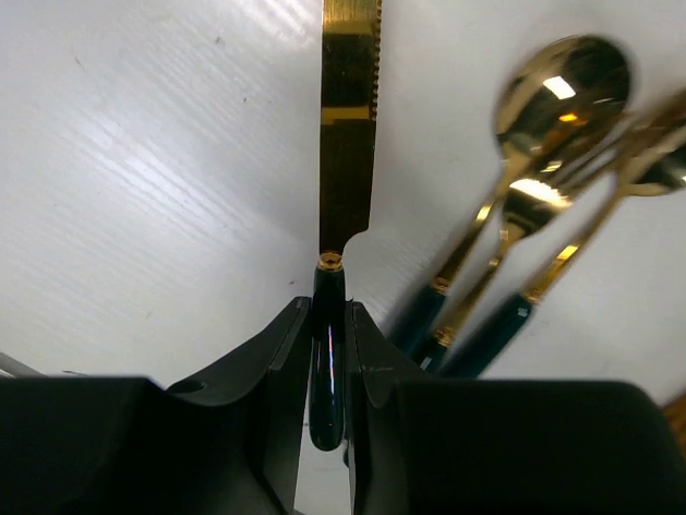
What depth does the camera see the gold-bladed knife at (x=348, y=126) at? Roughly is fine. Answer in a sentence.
The estimated depth of the gold-bladed knife at (x=348, y=126) from the camera is 12 cm.
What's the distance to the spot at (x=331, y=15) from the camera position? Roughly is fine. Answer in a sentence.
The spot at (x=331, y=15) has a depth from the camera of 12 cm.
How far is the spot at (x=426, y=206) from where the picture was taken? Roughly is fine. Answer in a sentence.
From the viewpoint of this photo, the spot at (x=426, y=206) is 17 cm away.
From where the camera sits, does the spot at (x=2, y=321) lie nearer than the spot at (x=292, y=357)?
no
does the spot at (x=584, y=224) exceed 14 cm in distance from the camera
yes
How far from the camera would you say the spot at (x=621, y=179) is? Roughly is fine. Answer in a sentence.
From the viewpoint of this photo, the spot at (x=621, y=179) is 16 cm away.
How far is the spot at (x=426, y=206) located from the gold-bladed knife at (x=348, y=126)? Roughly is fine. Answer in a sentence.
A straight line from the spot at (x=426, y=206) to the gold-bladed knife at (x=348, y=126) would be 6 cm long.
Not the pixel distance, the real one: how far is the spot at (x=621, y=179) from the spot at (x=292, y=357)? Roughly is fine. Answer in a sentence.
Taking depth into account, the spot at (x=621, y=179) and the spot at (x=292, y=357) are 14 cm apart.
